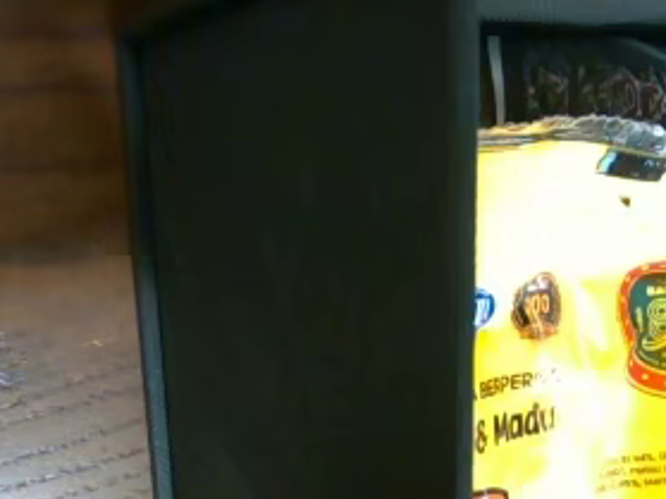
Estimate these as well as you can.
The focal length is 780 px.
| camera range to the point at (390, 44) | 7 centimeters |
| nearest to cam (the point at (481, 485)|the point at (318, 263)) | The point at (318, 263) |
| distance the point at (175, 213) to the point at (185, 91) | 2 centimeters |
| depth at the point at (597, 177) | 12 centimeters |
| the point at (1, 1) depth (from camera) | 12 centimeters |
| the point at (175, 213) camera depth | 12 centimeters |
